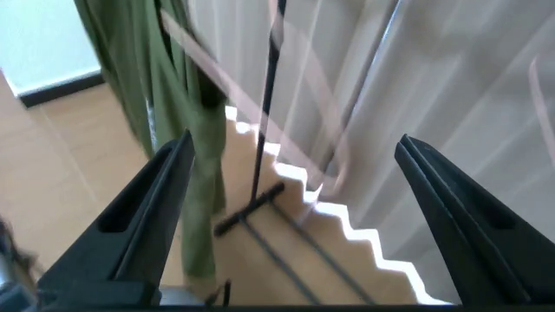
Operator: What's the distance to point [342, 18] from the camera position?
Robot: Around 67.5 cm
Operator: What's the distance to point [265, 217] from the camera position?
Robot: Around 116.7 cm
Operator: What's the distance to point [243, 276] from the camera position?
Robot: Around 103.0 cm
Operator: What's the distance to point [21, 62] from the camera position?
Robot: Around 132.4 cm
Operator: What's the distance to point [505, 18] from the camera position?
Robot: Around 48.8 cm
